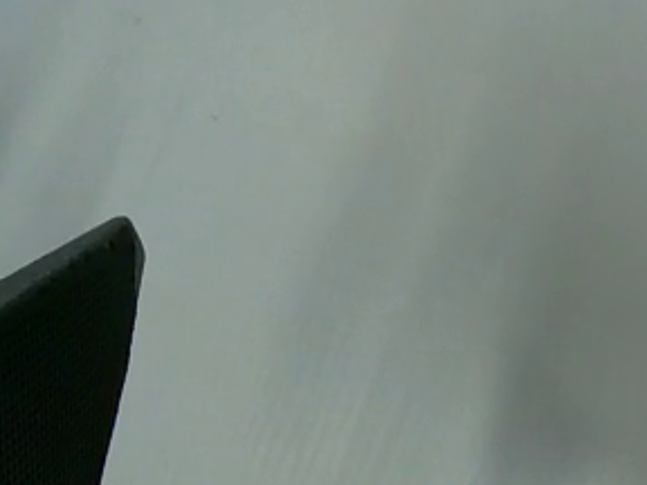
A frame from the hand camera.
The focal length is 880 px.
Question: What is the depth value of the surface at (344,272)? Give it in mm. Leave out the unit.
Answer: 354

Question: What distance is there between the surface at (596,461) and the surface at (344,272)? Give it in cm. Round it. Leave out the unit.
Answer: 12

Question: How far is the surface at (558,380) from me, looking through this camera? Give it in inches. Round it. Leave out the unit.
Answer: 12

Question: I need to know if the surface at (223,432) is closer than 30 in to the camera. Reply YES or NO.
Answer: YES.

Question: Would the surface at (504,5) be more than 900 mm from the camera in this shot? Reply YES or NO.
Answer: NO.

